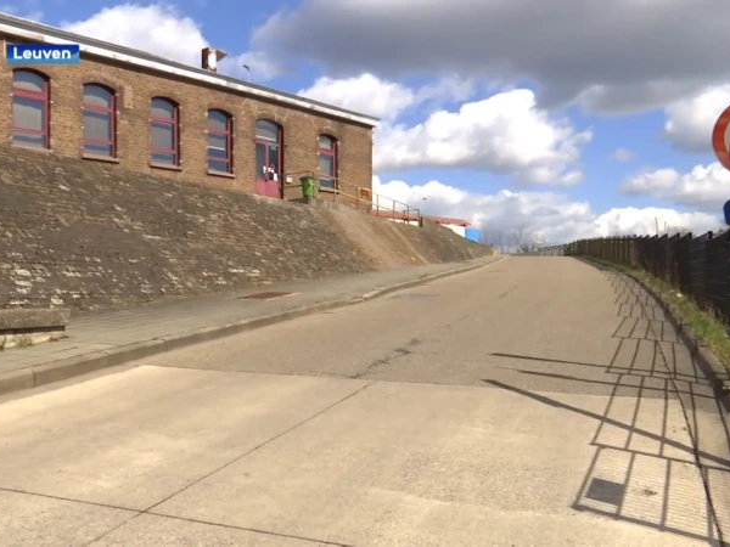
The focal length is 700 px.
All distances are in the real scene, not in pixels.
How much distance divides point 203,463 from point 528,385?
400 centimetres

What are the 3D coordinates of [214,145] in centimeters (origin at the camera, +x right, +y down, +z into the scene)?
(-599, -512, 2786)

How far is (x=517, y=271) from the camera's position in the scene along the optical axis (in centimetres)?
2826

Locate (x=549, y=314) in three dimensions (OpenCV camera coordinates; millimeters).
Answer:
(3784, 836, 14266)

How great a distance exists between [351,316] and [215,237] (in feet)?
23.1

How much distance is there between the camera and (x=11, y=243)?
518 inches

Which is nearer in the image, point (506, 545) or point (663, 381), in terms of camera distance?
point (506, 545)

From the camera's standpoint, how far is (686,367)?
877cm

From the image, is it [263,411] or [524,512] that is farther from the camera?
[263,411]

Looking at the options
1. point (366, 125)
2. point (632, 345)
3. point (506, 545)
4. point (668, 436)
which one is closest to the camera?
point (506, 545)

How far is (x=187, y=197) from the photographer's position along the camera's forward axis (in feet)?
68.3

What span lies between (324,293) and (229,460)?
39.1 ft

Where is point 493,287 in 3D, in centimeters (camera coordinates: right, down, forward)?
(381, 41, 2063)

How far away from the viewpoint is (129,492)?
4622mm

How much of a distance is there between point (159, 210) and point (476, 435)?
1468 cm

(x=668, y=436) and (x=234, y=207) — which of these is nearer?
(x=668, y=436)

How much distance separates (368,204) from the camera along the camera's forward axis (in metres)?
35.2

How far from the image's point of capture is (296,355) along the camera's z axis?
983cm

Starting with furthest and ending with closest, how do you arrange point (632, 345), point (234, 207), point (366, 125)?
point (366, 125)
point (234, 207)
point (632, 345)

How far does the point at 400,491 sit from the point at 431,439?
4.01 ft

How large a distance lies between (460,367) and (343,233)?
61.2ft

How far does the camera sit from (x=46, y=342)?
9845 millimetres

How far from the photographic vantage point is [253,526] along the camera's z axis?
4.07 meters
